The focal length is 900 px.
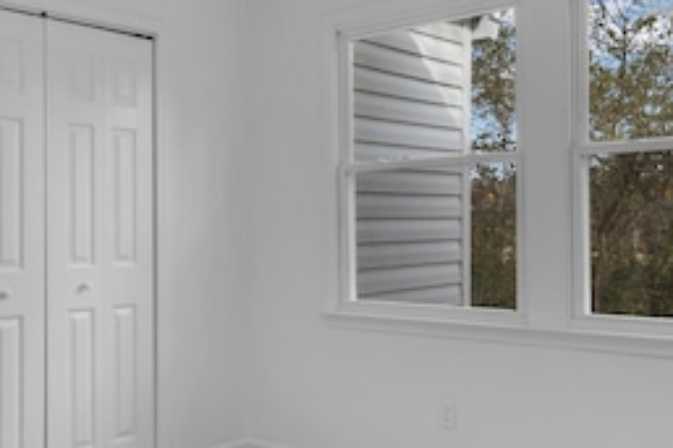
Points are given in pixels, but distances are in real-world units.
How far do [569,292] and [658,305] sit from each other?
1.03 feet

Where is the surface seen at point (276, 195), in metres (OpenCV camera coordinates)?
(-0.31, -0.14, 4.51)

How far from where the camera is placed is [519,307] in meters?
3.78

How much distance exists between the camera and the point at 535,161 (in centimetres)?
374

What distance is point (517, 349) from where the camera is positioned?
378 cm

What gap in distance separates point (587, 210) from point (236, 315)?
181 centimetres

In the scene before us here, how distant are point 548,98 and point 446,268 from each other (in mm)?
853

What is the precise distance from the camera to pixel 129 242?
4.01m

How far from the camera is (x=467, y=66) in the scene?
4018 mm

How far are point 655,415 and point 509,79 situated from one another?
56.0 inches

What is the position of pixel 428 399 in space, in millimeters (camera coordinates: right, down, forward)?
(380, 763, 4004)

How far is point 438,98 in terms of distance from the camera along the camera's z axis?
163 inches

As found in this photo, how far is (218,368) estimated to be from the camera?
14.7ft

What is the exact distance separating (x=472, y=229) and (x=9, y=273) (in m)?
1.95

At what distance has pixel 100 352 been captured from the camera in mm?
3875

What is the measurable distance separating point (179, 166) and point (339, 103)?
32.0 inches

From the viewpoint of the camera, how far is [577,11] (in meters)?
3.67

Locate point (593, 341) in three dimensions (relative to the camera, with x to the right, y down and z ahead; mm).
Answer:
(947, 448, 3582)
